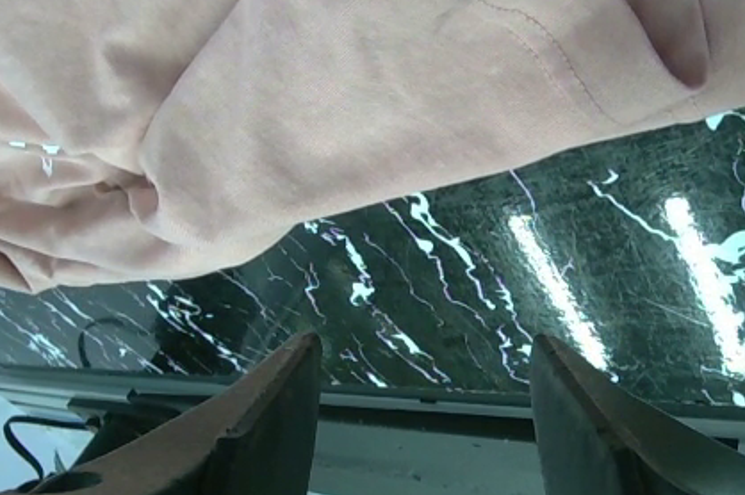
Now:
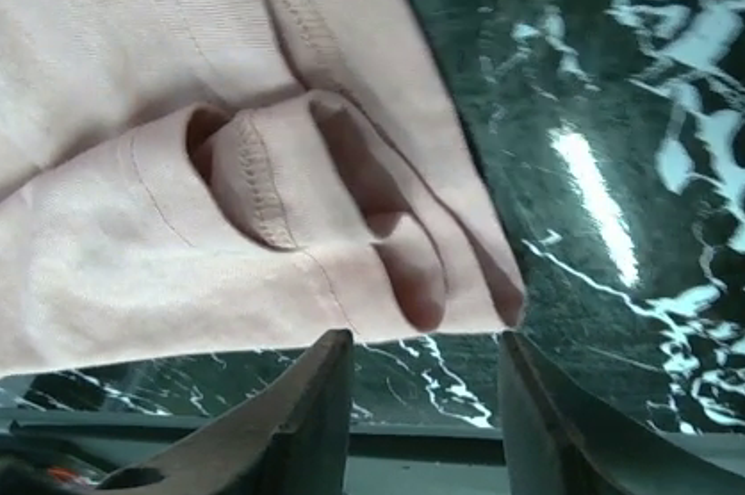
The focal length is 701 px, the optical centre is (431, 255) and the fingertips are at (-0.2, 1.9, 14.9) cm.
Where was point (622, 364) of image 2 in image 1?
[677, 319]
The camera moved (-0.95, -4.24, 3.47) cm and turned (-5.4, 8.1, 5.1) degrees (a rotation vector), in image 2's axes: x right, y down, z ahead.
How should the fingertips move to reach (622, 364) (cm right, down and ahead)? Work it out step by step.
Match in image 1: (677, 319)
Lens distortion: small
With the camera's turn undone = (677, 319) rotated by (5.4, -8.1, -5.1) degrees = (571, 235)
Shift in y = 235 - 364 = -129 px
Pixels from centre = 235 - 255 = -20 px
Depth = (focal length * move down - pixels from centre * move ahead) / shift = (701 * (-4.24) - (-20) * 3.47) / (-129) = (-2972.24 - (-69.4)) / (-129) = -2902.84 / (-129) = 22.5 cm
Right of the camera = (x - centre x) * depth / focal length = (622 - 431) * 22.5 / 701 = 6.1 cm
Down from the camera = (y - centre y) * depth / focal length = (364 - 255) * 22.5 / 701 = 3.5 cm
Offset = (right, down, depth) - fingertips = (6.1, 3.5, 22.5) - (-0.2, 1.9, 14.9) = (6.3, 1.6, 7.6) cm
Is that point where the fingertips would close? no
